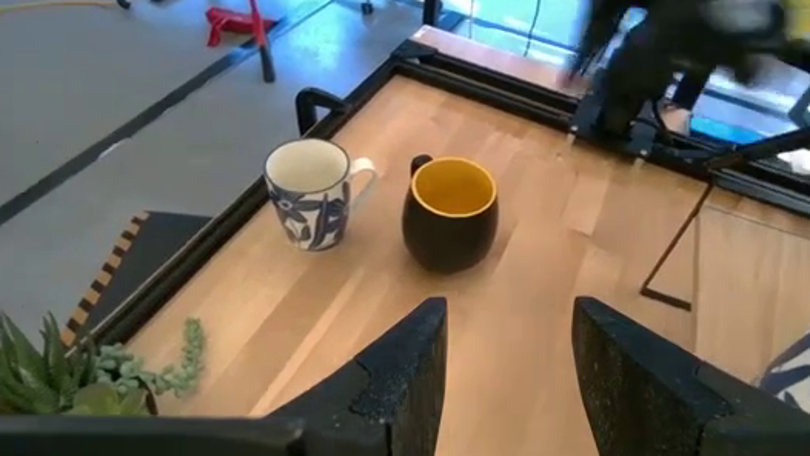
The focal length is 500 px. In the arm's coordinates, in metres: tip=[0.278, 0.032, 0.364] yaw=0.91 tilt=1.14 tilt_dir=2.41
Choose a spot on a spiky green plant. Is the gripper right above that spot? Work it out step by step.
Spiky green plant: at (34, 378)
Where the gripper would land: below the image
Gap right in the image ≈ -0.271 m
Gap up in the image ≈ 0.105 m
Image right, in the arm's axes = (cos(yaw), sin(yaw)) = (cos(0.91), sin(0.91)) = (0.614, 0.790)
Image up, in the arm's axes = (-sin(yaw), cos(yaw)) = (-0.790, 0.614)
Move = gap right × image right + gap up × image up = -0.271 × (0.614, 0.790) + 0.105 × (-0.790, 0.614) = (-0.249, -0.150) m
Target = tip + move = (0.278, 0.032) + (-0.249, -0.150) = (0.029, -0.118) m
Distance to move = √((-0.249)² + (-0.150)²) = 0.291 m
Lined up (within 0.02 m)? 0.291 ≥ 0.02, so no
